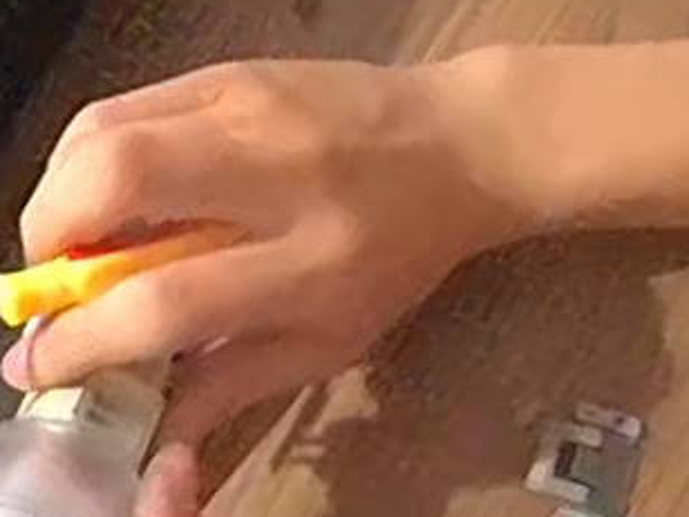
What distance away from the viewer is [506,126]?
345mm

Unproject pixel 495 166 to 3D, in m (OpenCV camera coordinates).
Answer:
(0.041, -0.025, 0.342)

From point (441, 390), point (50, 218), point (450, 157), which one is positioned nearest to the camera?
point (50, 218)

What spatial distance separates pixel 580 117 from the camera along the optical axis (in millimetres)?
352

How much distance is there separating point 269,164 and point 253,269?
2.4 centimetres

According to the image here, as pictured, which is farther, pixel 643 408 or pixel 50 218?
pixel 643 408

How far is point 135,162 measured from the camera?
27.3 centimetres

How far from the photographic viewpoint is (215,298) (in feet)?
0.918

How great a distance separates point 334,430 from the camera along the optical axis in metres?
0.368

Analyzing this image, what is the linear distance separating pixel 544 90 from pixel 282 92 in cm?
7.8

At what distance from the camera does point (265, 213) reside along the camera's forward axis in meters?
0.287

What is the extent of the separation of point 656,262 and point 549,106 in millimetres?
65

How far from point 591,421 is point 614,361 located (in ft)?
0.073

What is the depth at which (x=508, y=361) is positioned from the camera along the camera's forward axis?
0.373m

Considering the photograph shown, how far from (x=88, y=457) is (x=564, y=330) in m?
0.151

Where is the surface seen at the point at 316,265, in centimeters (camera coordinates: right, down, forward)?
(-0.6, 0.2, 29.3)

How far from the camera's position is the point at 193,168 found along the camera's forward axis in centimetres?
27.8

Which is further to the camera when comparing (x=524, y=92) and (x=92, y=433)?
(x=524, y=92)

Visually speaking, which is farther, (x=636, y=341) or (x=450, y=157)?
(x=636, y=341)

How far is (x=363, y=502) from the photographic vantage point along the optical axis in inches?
14.34

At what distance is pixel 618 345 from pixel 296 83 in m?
0.127

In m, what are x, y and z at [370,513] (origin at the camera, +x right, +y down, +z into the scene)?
(0.007, 0.072, 0.364)

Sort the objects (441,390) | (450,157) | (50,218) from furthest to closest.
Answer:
1. (441,390)
2. (450,157)
3. (50,218)
